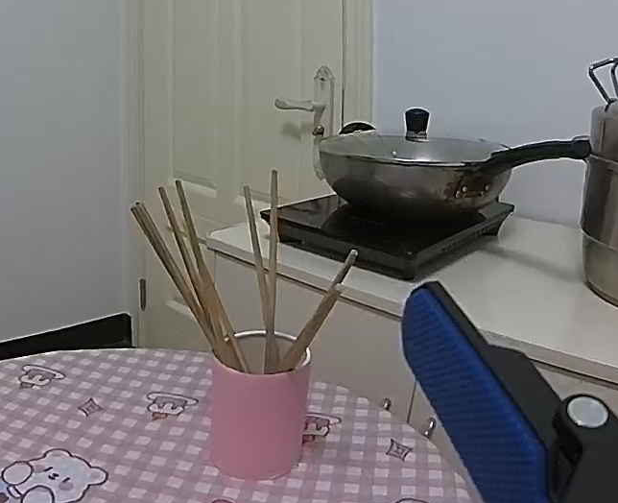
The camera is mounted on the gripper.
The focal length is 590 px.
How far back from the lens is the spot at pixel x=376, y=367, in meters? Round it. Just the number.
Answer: 0.73
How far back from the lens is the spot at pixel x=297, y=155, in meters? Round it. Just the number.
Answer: 1.42
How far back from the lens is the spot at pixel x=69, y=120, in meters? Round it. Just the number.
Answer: 1.74
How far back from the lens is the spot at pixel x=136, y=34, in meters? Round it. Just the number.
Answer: 1.75
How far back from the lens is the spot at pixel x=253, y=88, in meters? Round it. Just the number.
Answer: 1.46
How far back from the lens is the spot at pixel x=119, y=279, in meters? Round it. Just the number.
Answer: 2.03
